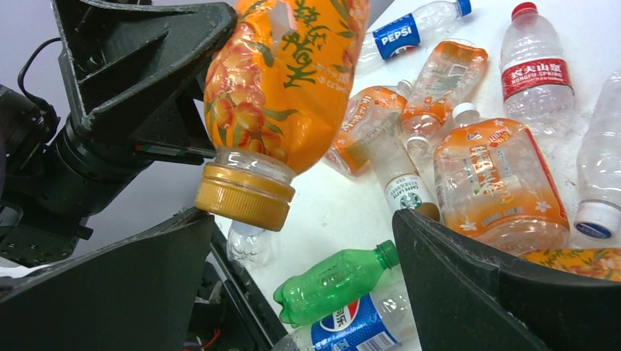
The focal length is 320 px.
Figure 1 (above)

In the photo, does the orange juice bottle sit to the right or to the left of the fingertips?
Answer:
right
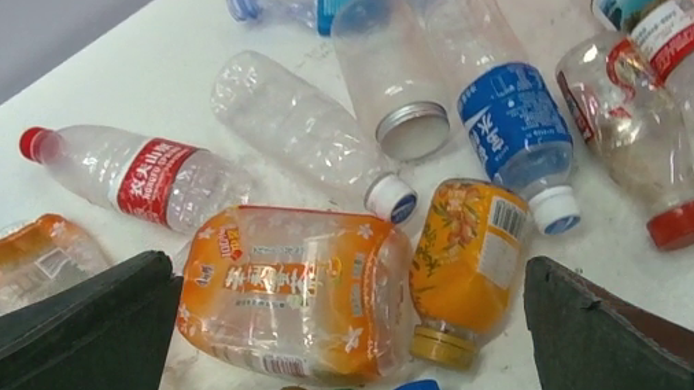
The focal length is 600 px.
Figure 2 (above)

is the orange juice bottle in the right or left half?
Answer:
right
